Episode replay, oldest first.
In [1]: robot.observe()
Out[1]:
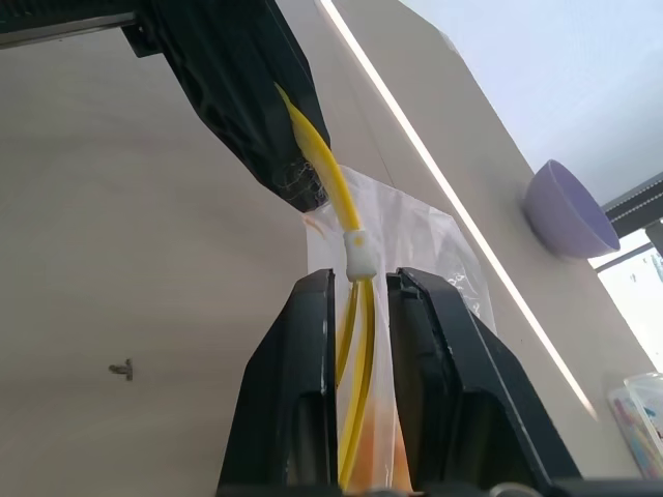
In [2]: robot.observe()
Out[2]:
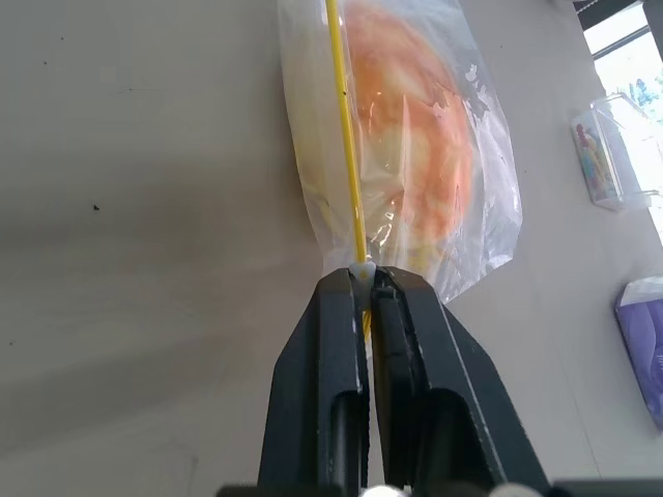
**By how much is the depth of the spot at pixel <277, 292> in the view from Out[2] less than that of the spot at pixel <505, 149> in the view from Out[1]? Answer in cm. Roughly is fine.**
47 centimetres

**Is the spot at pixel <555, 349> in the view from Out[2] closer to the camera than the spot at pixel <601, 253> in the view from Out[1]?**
Yes

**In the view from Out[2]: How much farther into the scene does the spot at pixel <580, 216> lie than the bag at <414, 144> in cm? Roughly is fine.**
Roughly 22 centimetres

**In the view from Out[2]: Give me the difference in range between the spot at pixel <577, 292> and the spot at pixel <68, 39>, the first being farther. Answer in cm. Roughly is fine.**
Roughly 20 centimetres

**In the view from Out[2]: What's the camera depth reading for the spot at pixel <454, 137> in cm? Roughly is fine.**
Roughly 15 centimetres

